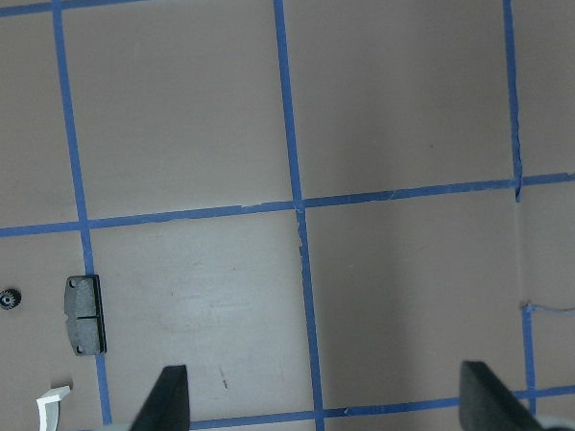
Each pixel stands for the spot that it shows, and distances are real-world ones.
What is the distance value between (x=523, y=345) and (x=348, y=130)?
1.017ft

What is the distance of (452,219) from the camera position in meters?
0.490

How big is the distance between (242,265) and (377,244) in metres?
0.152

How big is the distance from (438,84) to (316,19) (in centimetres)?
14.9

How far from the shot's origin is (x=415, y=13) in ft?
1.562

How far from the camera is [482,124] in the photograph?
1.586ft

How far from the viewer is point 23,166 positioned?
0.489 meters

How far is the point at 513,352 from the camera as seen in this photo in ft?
1.640

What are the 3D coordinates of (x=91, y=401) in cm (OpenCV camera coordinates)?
(-22.3, 21.2, 50.6)

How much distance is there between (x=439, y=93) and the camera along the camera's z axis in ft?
1.581

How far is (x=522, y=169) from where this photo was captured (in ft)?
1.596

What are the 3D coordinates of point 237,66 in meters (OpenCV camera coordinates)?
(-0.054, -0.161, 0.481)

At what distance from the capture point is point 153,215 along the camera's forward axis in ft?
1.613

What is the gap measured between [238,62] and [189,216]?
0.175 metres

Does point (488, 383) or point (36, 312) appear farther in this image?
point (36, 312)

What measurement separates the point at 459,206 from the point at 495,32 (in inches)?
7.54

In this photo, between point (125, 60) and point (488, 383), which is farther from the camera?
point (125, 60)

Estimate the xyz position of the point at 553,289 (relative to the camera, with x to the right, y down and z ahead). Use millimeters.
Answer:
(296, 82, 495)

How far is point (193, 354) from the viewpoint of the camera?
1.647 ft

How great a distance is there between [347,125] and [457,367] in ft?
0.974
